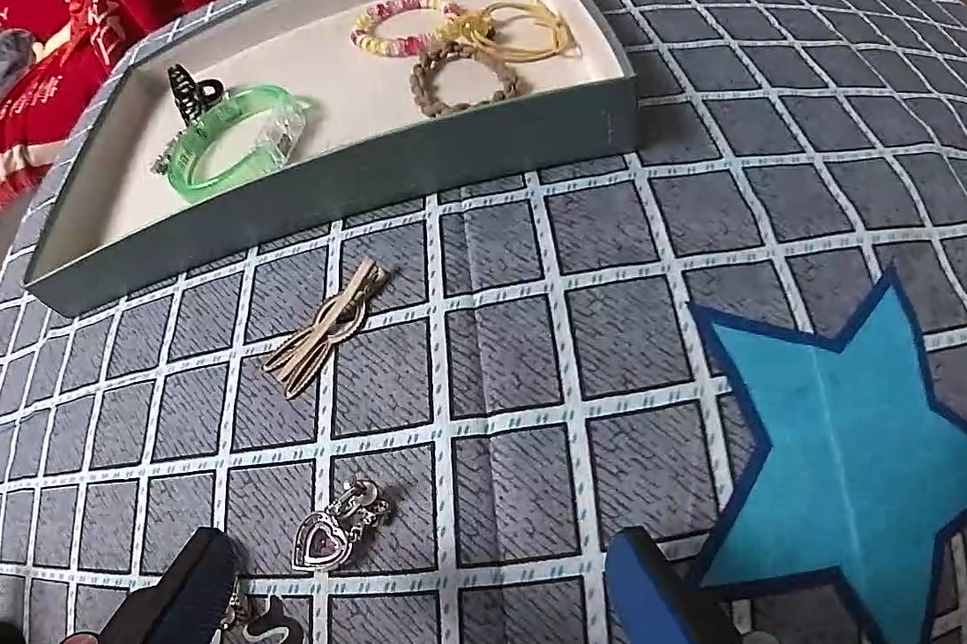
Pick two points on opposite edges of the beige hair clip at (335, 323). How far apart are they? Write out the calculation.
Real size ≈ 5.6 cm
Opposite edges: (277, 381), (388, 272)
Apparent size = sqrt((388 - 277)^2 + (381 - 272)^2) = 156 px
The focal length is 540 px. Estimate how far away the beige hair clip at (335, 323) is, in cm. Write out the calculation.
Depth = focal length * real size / apparent size = 540 * 5.6 / 156 = 19.4 cm
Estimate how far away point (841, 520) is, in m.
0.114
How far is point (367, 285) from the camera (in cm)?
18.7
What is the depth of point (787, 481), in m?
0.124
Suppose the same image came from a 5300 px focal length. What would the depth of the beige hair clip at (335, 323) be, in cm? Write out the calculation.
Depth = focal length * real size / apparent size = 5300 * 5.6 / 156 = 190.3 cm
